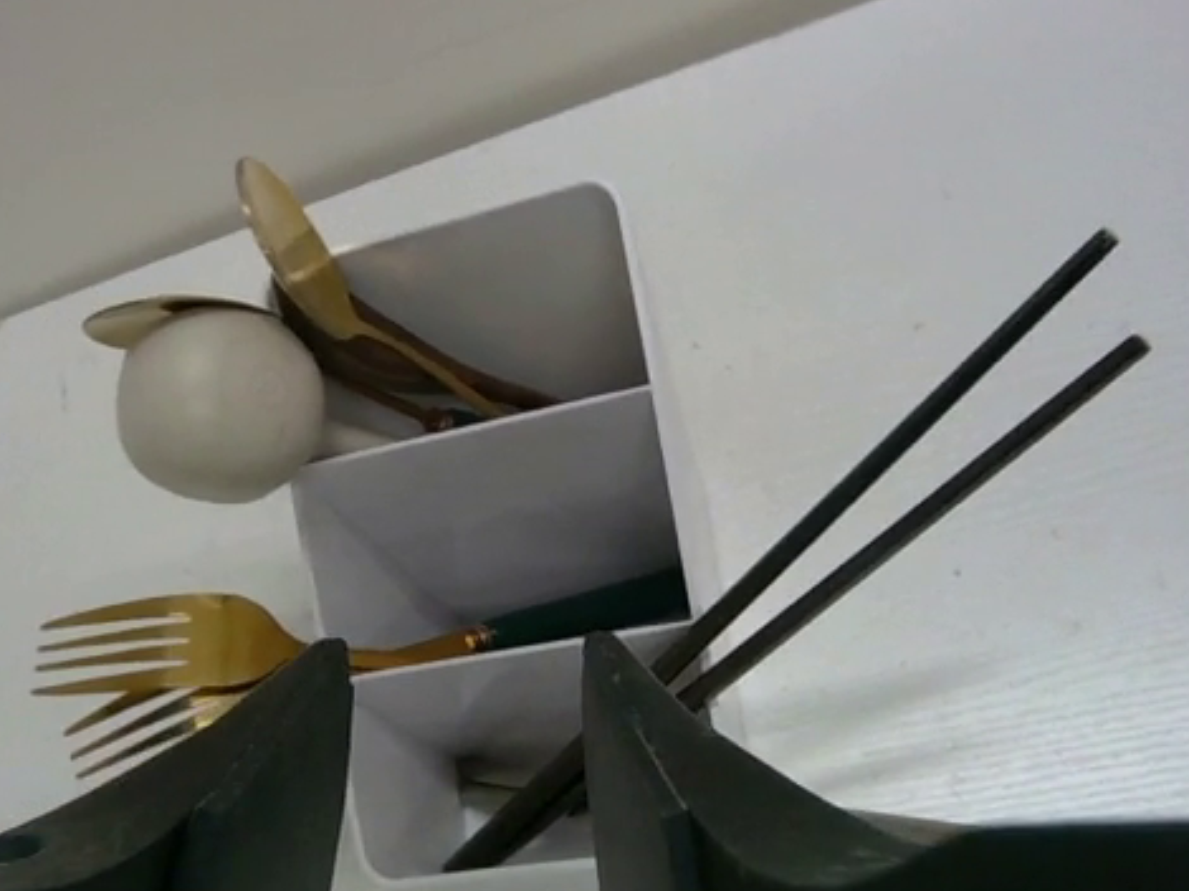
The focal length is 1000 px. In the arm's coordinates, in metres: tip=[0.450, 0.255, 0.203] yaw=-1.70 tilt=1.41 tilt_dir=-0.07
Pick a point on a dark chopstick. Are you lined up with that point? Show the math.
Dark chopstick: pixel (555, 788)
Where the gripper would land if lowered vertically: (686, 877)
Offset right in the image ≈ -0.022 m
Offset up in the image ≈ 0.013 m
Image right, in the arm's axes = (cos(yaw), sin(yaw)) = (cos(-1.70), sin(-1.70)) = (-0.129, -0.992)
Image up, in the arm's axes = (-sin(yaw), cos(yaw)) = (0.992, -0.129)
Move = offset right × image right + offset up × image up = -0.022 × (-0.129, -0.992) + 0.013 × (0.992, -0.129) = (0.016, 0.020) m
New position = tip + move = (0.450, 0.255) + (0.016, 0.020) = (0.466, 0.275) m
Length of the move = √(0.016² + 0.020²) = 0.026 m
Lined up (within 0.02 m)? 0.026 ≥ 0.02, so no
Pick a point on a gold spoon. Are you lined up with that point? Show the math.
Gold spoon: pixel (297, 251)
Where the gripper would land if lowered vertically: (686, 877)
Offset right in the image ≈ -0.048 m
Offset up in the image ≈ 0.113 m
Image right, in the arm's axes = (cos(yaw), sin(yaw)) = (cos(-1.70), sin(-1.70)) = (-0.129, -0.992)
Image up, in the arm's axes = (-sin(yaw), cos(yaw)) = (0.992, -0.129)
Move = offset right × image right + offset up × image up = -0.048 × (-0.129, -0.992) + 0.113 × (0.992, -0.129) = (0.118, 0.033) m
New position = tip + move = (0.450, 0.255) + (0.118, 0.033) = (0.568, 0.288) m
Length of the move = √(0.118² + 0.033²) = 0.123 m
Lined up (within 0.02 m)? 0.123 ≥ 0.02, so no
